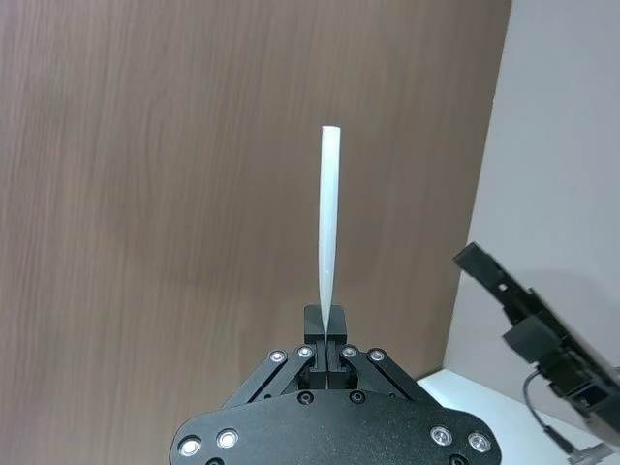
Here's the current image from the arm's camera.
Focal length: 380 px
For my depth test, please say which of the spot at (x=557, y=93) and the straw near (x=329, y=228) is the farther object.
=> spot at (x=557, y=93)
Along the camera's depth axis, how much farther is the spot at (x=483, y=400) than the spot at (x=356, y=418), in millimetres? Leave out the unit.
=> 617
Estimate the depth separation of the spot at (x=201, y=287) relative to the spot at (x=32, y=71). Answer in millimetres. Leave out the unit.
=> 121
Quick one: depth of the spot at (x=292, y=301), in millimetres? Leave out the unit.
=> 464
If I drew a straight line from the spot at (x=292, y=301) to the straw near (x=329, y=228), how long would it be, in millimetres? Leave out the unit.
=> 315
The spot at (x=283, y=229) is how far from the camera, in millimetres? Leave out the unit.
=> 434
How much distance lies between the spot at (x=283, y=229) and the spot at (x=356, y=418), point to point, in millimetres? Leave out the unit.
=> 331
